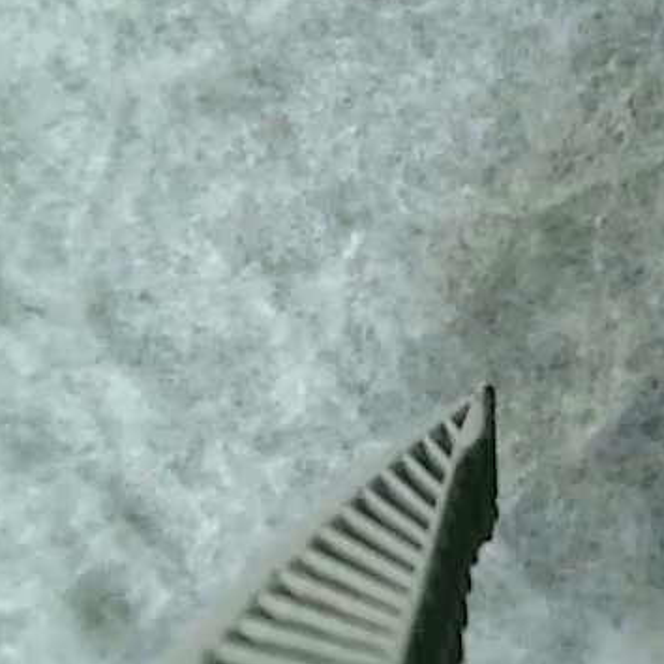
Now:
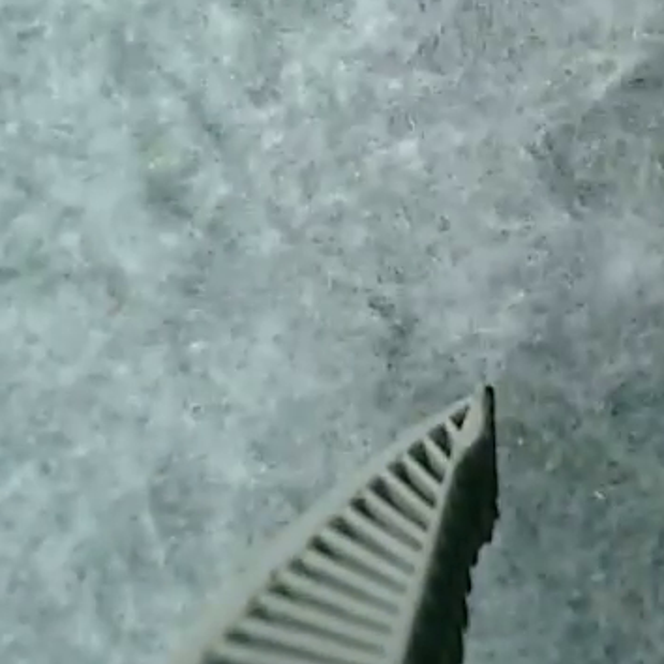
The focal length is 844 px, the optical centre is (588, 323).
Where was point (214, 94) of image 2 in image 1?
[132, 477]
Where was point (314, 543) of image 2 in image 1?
on the gripper
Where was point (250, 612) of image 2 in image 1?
on the gripper
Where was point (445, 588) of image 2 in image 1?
on the gripper
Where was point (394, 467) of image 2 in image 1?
on the gripper
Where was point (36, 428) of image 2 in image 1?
out of view
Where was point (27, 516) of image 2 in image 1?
out of view
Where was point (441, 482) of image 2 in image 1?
on the gripper
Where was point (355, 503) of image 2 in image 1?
on the gripper
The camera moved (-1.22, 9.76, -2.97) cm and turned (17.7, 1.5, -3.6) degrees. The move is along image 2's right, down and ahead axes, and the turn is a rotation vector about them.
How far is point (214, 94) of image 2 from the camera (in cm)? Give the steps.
Same point in image 1: (132, 477)
Lens distortion: small
With the camera's turn undone = (132, 477) rotated by (-17.7, -1.5, 3.6) degrees = (32, 742)
Shift in y = 742 - 94 = 648 px
Pixels from centre = 742 - 323 = 419 px
Depth = (focal length * move down - pixels from centre * move ahead) / shift = (844 * 9.76 - 419 * (-2.97)) / 648 = (8237.44 - (-1244.43)) / 648 = 9481.87 / 648 = 14.6 cm
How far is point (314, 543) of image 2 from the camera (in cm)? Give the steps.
Same point in image 1: it moves with the camera, so can't triangulate
Estimated depth ~ 9.7 cm
